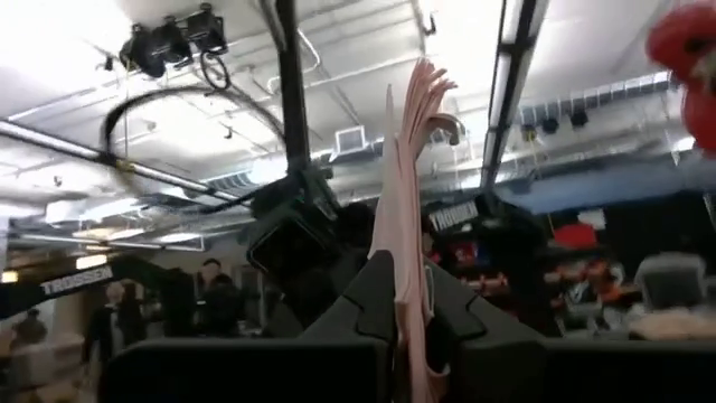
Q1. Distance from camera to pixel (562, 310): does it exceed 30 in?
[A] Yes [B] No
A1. [A] Yes

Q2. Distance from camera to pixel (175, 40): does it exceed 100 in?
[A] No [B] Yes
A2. [A] No

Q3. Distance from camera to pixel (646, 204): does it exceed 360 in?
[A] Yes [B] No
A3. [B] No

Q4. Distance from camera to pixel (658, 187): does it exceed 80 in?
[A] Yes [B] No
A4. [A] Yes

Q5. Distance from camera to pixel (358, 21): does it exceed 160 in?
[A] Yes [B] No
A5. [B] No

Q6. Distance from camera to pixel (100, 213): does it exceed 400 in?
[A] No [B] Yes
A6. [A] No

